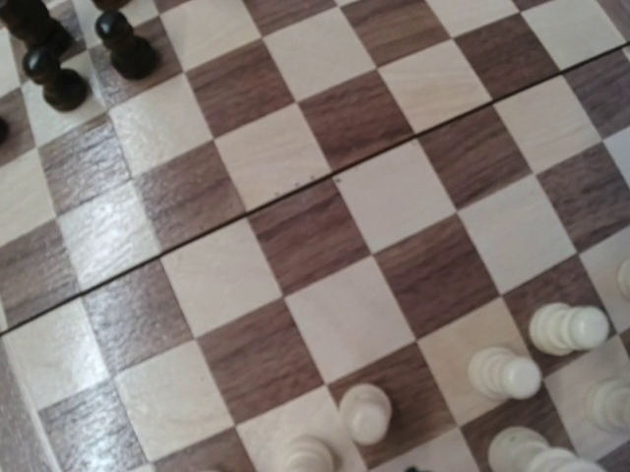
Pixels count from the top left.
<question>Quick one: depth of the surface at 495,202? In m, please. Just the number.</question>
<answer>0.157</answer>
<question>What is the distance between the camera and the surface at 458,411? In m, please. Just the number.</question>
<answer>0.146</answer>
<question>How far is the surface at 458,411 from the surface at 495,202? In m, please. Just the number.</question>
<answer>0.067</answer>
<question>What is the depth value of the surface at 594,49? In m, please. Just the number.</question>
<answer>0.167</answer>
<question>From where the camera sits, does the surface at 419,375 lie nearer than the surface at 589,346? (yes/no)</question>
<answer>No.</answer>
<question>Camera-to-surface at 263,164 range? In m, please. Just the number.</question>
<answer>0.163</answer>
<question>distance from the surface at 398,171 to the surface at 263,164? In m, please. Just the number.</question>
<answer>0.044</answer>
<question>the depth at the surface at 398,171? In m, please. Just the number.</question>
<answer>0.161</answer>
